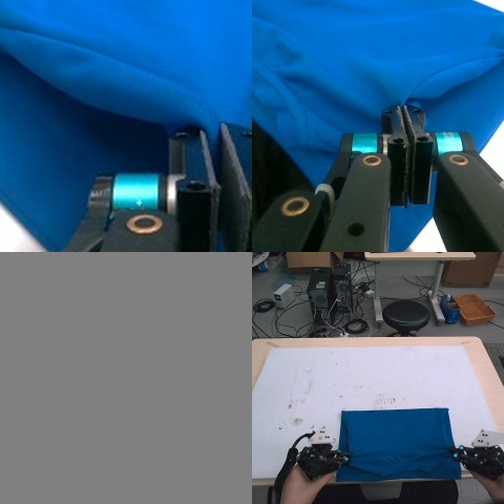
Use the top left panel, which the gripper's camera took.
whats closer to the camera pixel 162,104 or pixel 226,243
Reply in plain English.
Going with pixel 226,243.

Do you think the blue garment at 201,31 or pixel 85,231 is closer to the camera? Reply in plain English.
Pixel 85,231 is closest.

How far does pixel 101,135 lie from the point of view of this shot? Reply in plain English.
Somewhere near 16.3 cm.

